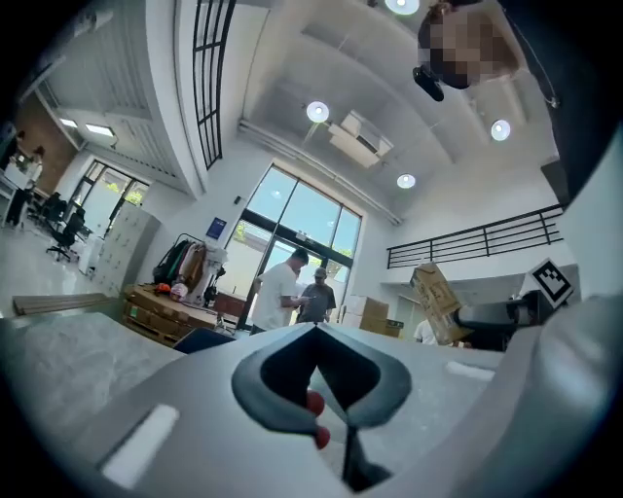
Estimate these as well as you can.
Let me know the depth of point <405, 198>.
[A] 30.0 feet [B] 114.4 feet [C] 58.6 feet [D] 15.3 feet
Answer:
[D]
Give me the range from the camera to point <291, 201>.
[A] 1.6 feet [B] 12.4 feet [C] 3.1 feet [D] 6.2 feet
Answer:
[B]
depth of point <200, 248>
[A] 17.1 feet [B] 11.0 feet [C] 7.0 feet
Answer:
[C]
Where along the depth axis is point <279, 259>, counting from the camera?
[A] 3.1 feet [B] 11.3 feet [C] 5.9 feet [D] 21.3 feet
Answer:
[B]
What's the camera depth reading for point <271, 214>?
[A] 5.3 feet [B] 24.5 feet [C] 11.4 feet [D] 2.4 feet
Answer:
[C]
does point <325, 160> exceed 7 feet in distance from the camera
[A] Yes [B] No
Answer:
[A]
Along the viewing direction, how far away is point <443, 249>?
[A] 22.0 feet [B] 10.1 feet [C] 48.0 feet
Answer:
[B]
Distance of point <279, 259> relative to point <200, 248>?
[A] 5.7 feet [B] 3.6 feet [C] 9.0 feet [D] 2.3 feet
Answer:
[A]
